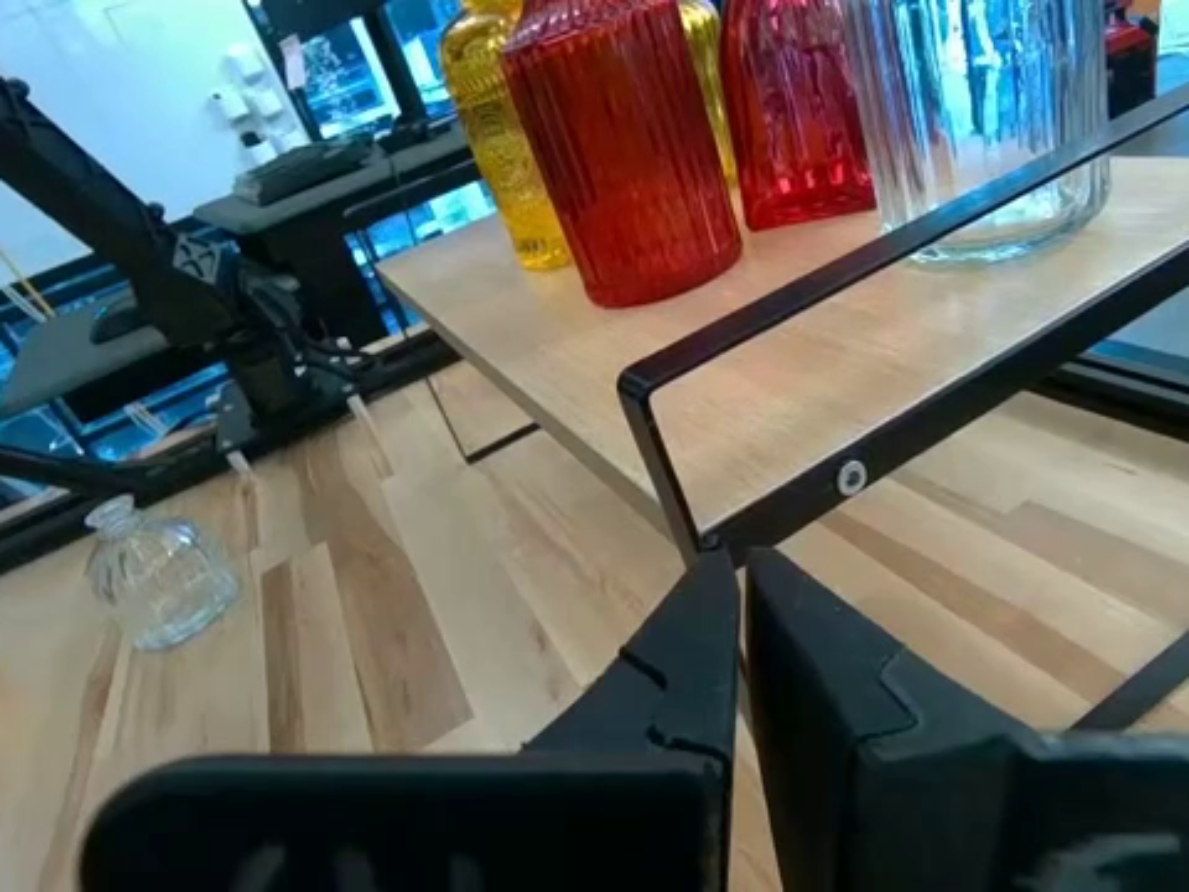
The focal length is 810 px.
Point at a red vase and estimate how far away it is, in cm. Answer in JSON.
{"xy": [598, 63], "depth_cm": 24.5}
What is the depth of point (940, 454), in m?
0.403
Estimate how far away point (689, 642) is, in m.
0.077
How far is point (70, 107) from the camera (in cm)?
241.5
